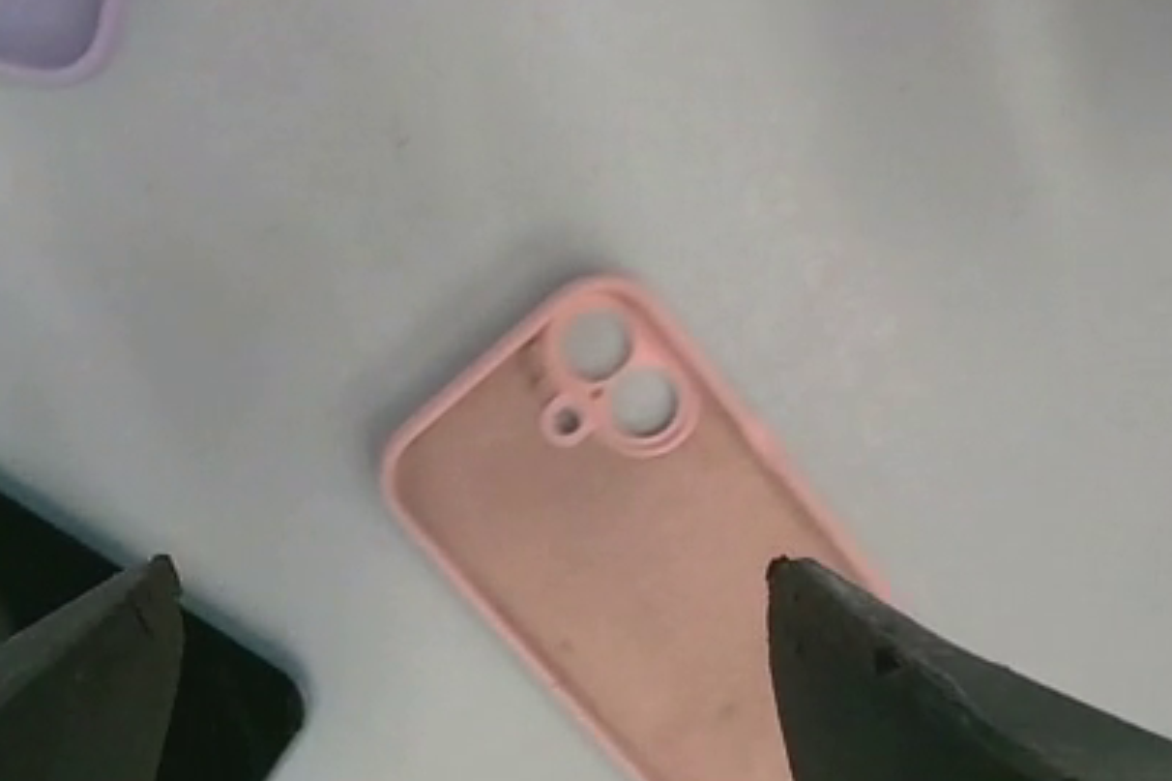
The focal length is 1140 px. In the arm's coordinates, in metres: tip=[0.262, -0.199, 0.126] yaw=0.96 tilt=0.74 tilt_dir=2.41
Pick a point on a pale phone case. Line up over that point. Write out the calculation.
Pale phone case: at (610, 515)
Spot straight below the gripper: (425, 447)
Error right in the image ~ 0.044 m
Error up in the image ~ -0.017 m
Image right, in the arm's axes = (cos(yaw), sin(yaw)) = (cos(0.96), sin(0.96)) = (0.574, 0.819)
Image up, in the arm's axes = (-sin(yaw), cos(yaw)) = (-0.819, 0.574)
Move = error right * image right + error up * image up = 0.044 * (0.574, 0.819) + (-0.017) * (-0.819, 0.574) = (0.039, 0.026) m
New position = tip + move = (0.262, -0.199) + (0.039, 0.026) = (0.301, -0.173) m
Length of the move = sqrt(0.039**2 + 0.026**2) = 0.047 m
Already lined up (within 0.02 m)? 0.047 >= 0.02, so no
